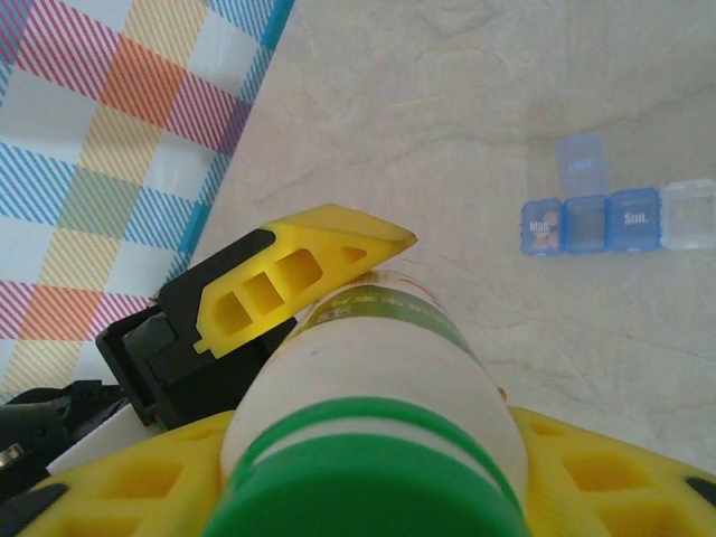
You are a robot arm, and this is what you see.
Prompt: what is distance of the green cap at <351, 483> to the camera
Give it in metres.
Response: Approx. 0.046 metres

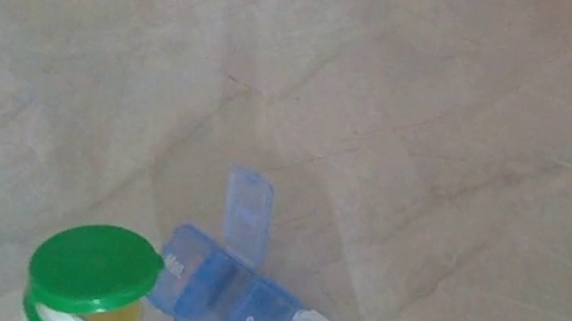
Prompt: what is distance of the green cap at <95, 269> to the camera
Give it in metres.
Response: Approx. 0.189 metres

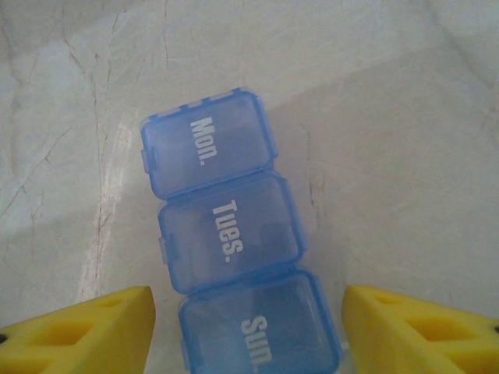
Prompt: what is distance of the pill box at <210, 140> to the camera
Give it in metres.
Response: Approx. 0.095 metres

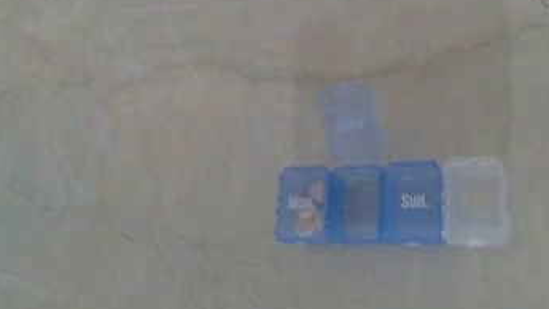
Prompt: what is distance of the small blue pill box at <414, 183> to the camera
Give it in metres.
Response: Approx. 0.298 metres

